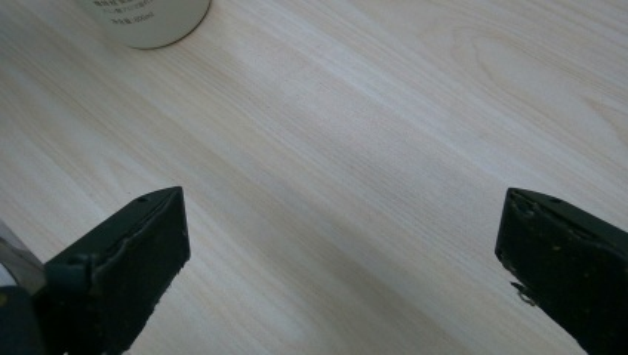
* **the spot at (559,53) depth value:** 0.187 metres
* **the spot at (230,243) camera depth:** 0.172 metres
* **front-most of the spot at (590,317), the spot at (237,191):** the spot at (590,317)
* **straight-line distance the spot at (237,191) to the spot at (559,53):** 0.202 metres
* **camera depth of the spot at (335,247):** 0.168 metres
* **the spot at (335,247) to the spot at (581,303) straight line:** 0.113 metres
